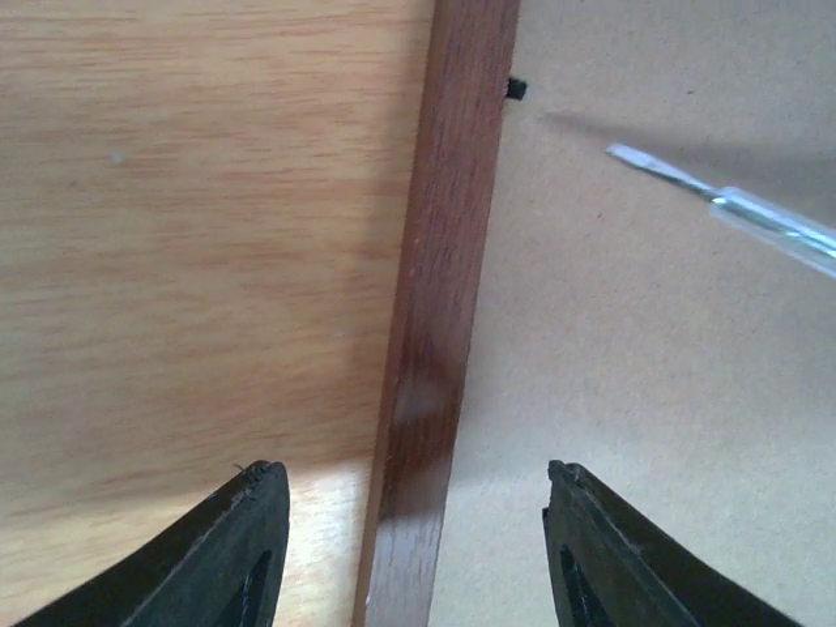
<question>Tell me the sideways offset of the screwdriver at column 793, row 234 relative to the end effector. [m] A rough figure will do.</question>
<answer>0.10 meters right</answer>
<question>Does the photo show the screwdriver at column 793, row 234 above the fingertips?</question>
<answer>yes</answer>
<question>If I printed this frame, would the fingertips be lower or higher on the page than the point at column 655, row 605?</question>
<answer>higher</answer>
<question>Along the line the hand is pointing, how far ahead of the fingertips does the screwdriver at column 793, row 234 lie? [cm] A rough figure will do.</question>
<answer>6 centimeters</answer>
